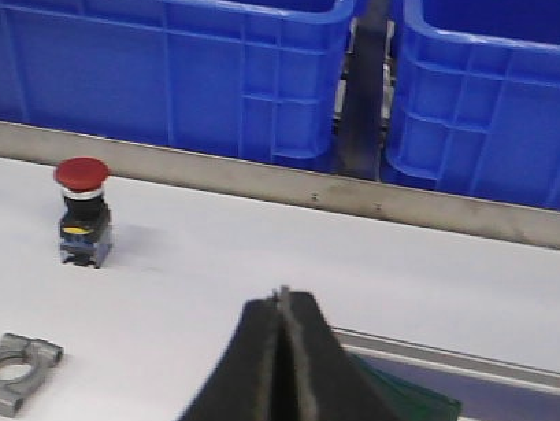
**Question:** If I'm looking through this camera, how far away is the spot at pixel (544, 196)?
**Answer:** About 57.9 centimetres.

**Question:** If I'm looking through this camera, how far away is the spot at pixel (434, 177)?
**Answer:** About 58.2 centimetres.

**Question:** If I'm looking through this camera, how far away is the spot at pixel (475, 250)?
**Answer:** About 57.8 centimetres.

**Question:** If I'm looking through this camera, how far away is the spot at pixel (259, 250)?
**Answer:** About 54.9 centimetres.

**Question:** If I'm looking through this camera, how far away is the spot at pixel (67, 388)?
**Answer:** About 41.7 centimetres.

